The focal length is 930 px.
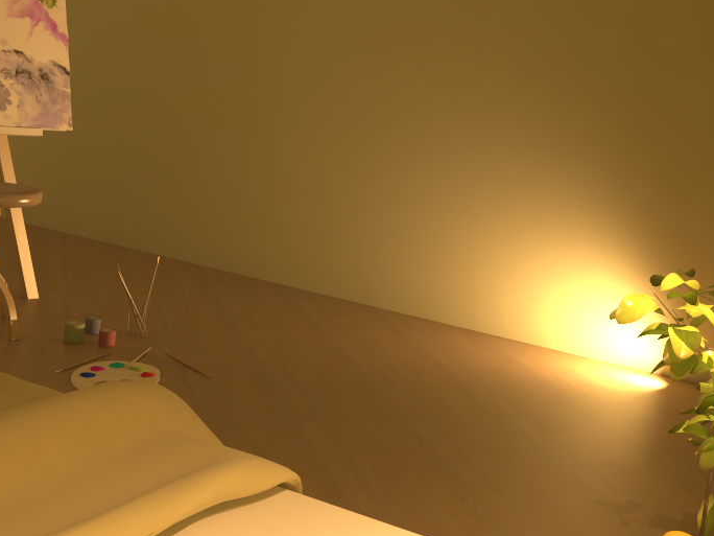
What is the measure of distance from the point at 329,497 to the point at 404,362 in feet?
4.47

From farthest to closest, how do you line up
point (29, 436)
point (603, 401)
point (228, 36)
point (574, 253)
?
point (228, 36) > point (574, 253) > point (603, 401) > point (29, 436)

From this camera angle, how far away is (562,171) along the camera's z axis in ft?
13.8

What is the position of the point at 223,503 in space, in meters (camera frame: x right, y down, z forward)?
(-0.23, 0.40, 1.59)

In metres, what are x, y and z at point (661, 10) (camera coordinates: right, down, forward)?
(1.31, -1.11, 3.92)

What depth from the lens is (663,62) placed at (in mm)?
3943

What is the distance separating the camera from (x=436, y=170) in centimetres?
449

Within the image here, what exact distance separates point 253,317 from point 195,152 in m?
1.29

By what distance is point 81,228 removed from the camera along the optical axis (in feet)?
18.3

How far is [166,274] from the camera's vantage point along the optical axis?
4.89 m

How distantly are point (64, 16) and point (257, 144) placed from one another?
1203 millimetres

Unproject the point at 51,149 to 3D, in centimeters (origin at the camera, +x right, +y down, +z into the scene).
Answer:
(-183, -71, 561)

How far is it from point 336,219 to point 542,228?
1087 millimetres

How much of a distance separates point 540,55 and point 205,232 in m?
2.09

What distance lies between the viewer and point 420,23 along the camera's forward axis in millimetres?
4434

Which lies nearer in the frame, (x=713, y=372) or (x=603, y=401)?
(x=713, y=372)

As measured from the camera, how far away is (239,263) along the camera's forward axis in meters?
5.08

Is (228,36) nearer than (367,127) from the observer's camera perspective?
No

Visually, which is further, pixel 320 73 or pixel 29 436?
pixel 320 73

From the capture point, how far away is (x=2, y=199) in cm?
339

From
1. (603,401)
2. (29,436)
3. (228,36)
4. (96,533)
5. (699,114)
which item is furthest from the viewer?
(228,36)

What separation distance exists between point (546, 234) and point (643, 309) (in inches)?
121

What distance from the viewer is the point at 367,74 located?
181 inches
